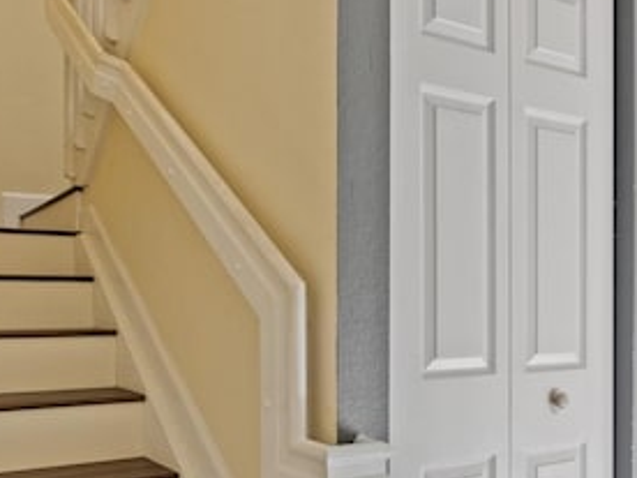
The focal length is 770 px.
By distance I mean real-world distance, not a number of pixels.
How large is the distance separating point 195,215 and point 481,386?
0.76 meters

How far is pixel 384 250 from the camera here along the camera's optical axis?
158 centimetres

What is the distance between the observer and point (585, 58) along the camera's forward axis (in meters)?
2.01

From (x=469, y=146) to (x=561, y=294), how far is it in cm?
45

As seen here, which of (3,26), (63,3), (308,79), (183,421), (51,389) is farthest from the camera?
(3,26)

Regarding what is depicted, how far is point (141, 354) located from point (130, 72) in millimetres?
811

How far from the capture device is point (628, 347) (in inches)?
78.4

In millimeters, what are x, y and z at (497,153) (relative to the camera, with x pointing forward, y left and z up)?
(1806, -403, 189)

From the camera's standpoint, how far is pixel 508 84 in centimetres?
184

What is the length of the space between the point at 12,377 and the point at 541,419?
1497mm

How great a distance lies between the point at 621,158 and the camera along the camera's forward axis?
2048 millimetres

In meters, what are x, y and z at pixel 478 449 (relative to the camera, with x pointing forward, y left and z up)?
(1.72, -0.36, -0.47)

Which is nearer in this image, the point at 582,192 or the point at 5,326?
the point at 582,192

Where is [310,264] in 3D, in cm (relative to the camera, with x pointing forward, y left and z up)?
(156, 2, -5)

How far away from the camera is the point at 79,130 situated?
2.82 m

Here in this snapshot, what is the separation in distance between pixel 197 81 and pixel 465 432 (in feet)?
3.61

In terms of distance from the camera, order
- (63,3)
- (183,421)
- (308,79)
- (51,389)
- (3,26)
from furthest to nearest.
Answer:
(3,26) > (63,3) > (51,389) > (183,421) > (308,79)

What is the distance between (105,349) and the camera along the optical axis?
238 centimetres

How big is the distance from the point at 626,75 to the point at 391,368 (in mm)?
1042

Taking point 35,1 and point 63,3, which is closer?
point 63,3

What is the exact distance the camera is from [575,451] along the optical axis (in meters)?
1.91

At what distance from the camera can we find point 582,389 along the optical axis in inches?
76.4

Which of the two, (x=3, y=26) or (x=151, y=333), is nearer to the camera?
(x=151, y=333)
